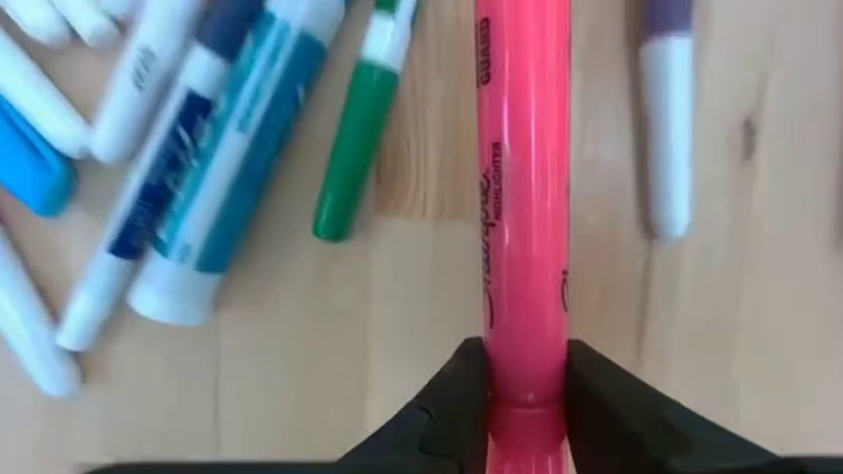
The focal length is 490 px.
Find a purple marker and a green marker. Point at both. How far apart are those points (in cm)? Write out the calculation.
Purple marker: at (667, 45), depth: about 12.0 cm
Green marker: at (374, 88), depth: about 12.2 cm
Gap in the image plane: about 7.3 cm
Depth gap = 12.2 - 12.0 = 0.2 cm
Distance = sqrt(gap in the image plane^2 + depth gap^2) = sqrt(7.3^2 + 0.2^2) = 7.3 cm
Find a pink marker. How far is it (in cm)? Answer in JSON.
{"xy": [521, 26], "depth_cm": 8.4}
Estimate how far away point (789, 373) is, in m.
0.144
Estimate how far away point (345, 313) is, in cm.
14.0
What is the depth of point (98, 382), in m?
0.142
